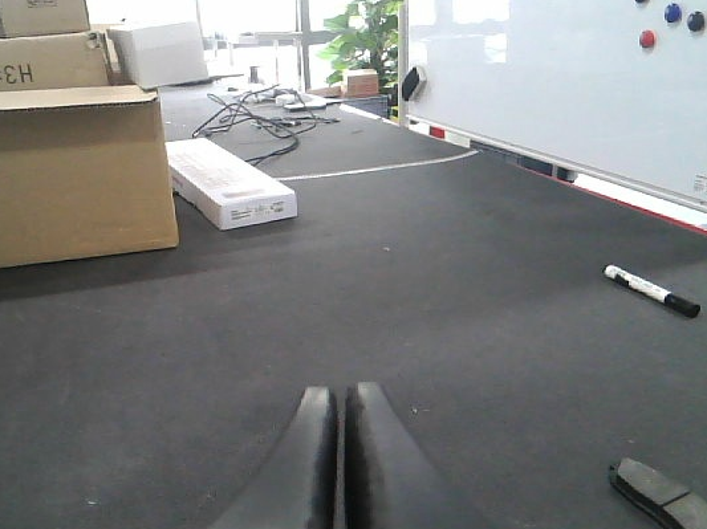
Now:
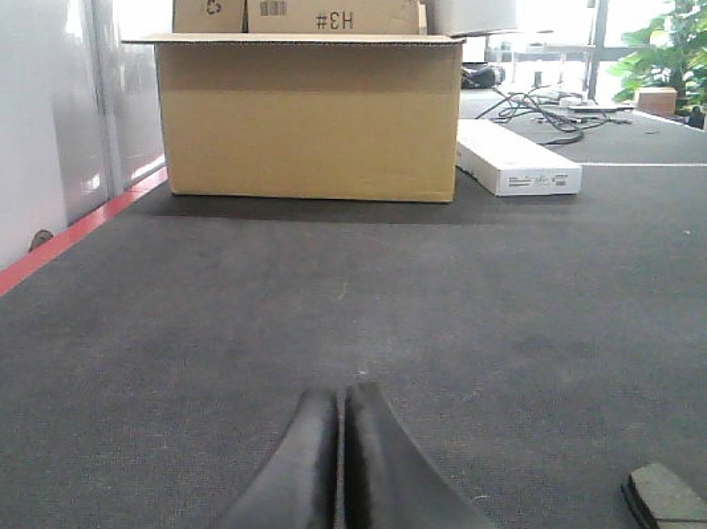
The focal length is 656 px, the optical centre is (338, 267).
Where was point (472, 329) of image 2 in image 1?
[204, 411]
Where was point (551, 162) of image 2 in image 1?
[267, 188]
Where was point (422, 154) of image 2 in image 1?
[137, 204]
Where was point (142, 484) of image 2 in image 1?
out of view
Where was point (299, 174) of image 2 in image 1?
[0, 242]
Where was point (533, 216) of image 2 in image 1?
[257, 252]
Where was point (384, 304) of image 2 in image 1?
[111, 400]
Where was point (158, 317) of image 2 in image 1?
out of view
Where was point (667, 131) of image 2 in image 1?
[369, 129]
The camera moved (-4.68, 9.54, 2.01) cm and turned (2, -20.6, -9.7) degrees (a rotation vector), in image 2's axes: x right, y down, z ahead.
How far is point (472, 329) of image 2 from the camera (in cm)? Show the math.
Match in image 1: (204, 411)
Lens distortion: small
Without the rotation = (204, 411) rotated by (-2, 20.6, 9.7) degrees = (417, 429)
Parallax in y = 429 - 329 = 100 px
Pixels from centre = 429 - 267 = 162 px
Depth = (focal length × move down - pixels from centre × move ahead) / parallax = (656 × 9.54 - 162 × 2.01) / 100 = (6258.24 - 325.62) / 100 = 5932.62 / 100 = 59.3 cm
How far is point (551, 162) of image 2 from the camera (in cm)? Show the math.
Match in image 1: (267, 188)
Lens distortion: small
Without the rotation = (267, 188) rotated by (-2, 20.6, 9.7) degrees = (518, 219)
Parallax in y = 219 - 162 = 57 px
Pixels from centre = 219 - 267 = -48 px
Depth = (focal length × move down - pixels from centre × move ahead) / parallax = (656 × 9.54 - (-48) × 2.01) / 57 = (6258.24 - (-96.48)) / 57 = 6354.72 / 57 = 111.5 cm
